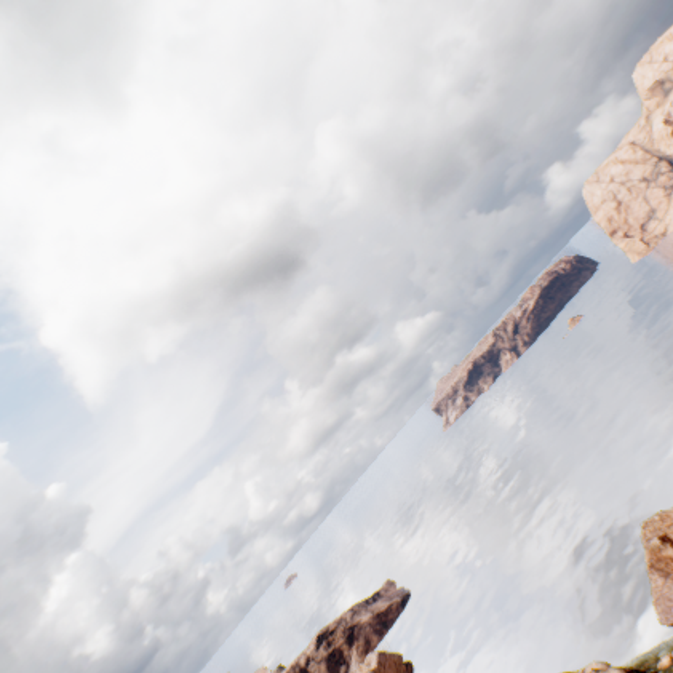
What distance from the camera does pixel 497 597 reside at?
8079 centimetres

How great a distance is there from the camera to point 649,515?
208 feet

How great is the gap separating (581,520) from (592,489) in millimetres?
5997

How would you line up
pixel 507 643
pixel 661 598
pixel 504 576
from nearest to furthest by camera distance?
pixel 661 598 → pixel 507 643 → pixel 504 576

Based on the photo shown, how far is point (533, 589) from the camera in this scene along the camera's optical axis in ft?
242

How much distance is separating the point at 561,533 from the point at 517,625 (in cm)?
1511

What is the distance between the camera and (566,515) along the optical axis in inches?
3196

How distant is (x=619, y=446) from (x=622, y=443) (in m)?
0.68

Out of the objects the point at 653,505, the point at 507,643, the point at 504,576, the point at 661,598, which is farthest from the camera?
the point at 504,576

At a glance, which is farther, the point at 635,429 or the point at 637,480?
the point at 635,429

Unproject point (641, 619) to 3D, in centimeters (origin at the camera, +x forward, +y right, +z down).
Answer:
(5251, 2828, 2615)

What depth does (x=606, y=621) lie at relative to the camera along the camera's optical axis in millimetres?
56625

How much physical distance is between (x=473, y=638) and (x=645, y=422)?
132 ft

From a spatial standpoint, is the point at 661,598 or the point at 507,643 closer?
the point at 661,598

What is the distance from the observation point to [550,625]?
64227mm

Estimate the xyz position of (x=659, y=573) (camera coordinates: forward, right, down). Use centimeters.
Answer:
(5204, 2979, 2169)

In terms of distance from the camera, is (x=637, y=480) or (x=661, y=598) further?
(x=637, y=480)

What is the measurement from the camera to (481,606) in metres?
82.9

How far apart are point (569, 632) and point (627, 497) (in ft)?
63.5

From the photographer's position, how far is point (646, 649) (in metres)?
49.4

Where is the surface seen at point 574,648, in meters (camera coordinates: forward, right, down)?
(57.74, 24.29, 31.91)

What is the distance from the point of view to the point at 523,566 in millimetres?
80865

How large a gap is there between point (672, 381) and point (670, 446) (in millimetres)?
17882
